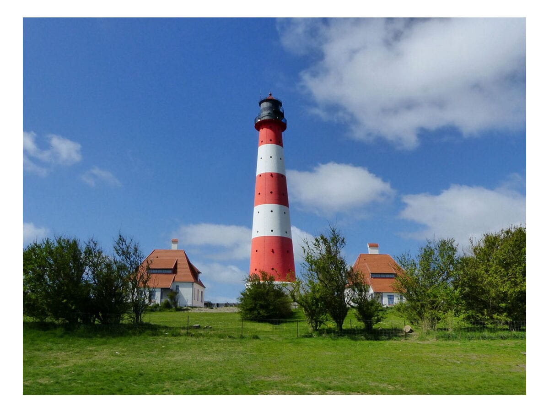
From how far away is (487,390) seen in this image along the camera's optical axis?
11133 mm

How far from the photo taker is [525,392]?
1091 centimetres

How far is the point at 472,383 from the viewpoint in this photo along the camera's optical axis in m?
11.9

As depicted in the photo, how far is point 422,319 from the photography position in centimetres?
2389

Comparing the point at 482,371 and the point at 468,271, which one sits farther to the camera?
the point at 468,271

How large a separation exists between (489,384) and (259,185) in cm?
3036

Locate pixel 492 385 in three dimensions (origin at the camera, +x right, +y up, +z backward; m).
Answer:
(6.14, -5.04, -11.79)

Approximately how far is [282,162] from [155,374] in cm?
3064

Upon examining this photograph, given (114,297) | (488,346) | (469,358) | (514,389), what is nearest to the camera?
(514,389)

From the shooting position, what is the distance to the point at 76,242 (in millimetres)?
23375

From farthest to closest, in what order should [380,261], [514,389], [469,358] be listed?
1. [380,261]
2. [469,358]
3. [514,389]

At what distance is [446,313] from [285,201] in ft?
64.3

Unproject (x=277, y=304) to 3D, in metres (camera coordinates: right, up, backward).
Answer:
(0.22, -7.24, -30.75)

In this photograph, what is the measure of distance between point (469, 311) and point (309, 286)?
10.4 metres

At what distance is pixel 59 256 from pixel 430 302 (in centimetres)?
2080

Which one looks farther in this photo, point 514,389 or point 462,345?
point 462,345

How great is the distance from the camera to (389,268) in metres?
51.5

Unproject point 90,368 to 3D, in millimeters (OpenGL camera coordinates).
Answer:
(-5916, -5223, -13484)

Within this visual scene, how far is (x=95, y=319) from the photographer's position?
22.8 m

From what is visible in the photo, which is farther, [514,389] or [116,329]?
[116,329]

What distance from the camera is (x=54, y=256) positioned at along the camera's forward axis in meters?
22.4

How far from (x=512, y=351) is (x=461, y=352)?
2380 mm

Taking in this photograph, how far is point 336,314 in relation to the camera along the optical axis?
23.0m
